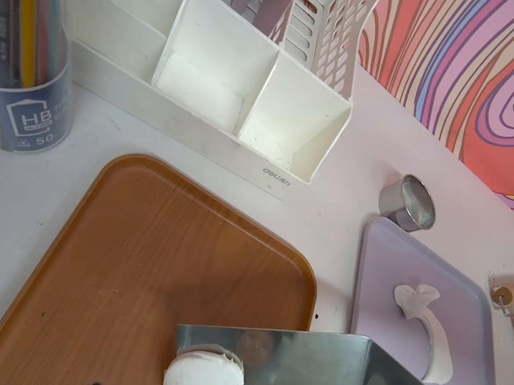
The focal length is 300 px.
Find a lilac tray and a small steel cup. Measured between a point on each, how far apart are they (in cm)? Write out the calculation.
Lilac tray: pixel (398, 262), depth: about 40.0 cm
Small steel cup: pixel (407, 202), depth: about 38.9 cm
Difference in the image plane: about 7.3 cm
Depth difference = 40.0 - 38.9 = 1.1 cm
Distance = sqrt(difference in the image plane^2 + depth difference^2) = sqrt(7.3^2 + 1.1^2) = 7.4 cm
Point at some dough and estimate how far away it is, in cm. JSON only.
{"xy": [439, 350], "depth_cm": 39.2}
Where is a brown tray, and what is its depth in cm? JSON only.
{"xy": [115, 262], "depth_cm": 23.3}
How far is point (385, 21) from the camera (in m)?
0.451
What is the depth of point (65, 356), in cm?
20.4
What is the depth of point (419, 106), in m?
0.535
